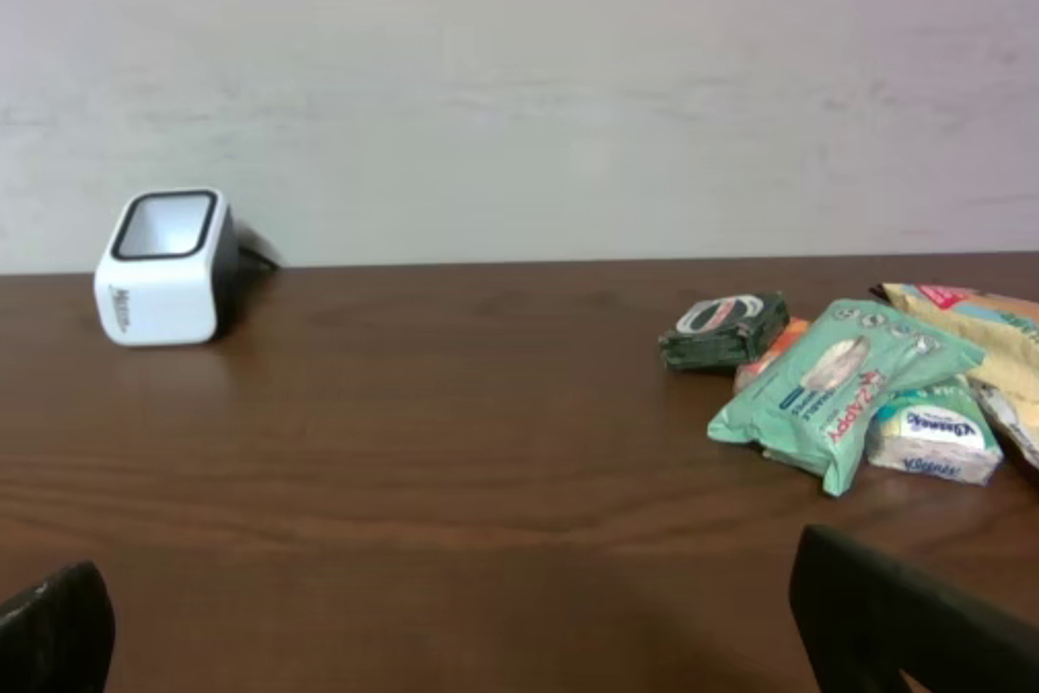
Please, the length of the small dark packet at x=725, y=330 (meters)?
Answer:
Based on the photo, the length of the small dark packet at x=725, y=330 is estimated at 0.080 m.
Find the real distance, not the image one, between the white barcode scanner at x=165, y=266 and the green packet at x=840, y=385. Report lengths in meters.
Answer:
Measured point to point, the white barcode scanner at x=165, y=266 and the green packet at x=840, y=385 are 0.434 m apart.
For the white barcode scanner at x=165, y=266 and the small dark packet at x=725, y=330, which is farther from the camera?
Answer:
Between the white barcode scanner at x=165, y=266 and the small dark packet at x=725, y=330, the object deeper in the scene is the white barcode scanner.
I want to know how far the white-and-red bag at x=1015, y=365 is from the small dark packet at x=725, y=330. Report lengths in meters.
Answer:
The distance of the white-and-red bag at x=1015, y=365 from the small dark packet at x=725, y=330 is about 0.151 m.
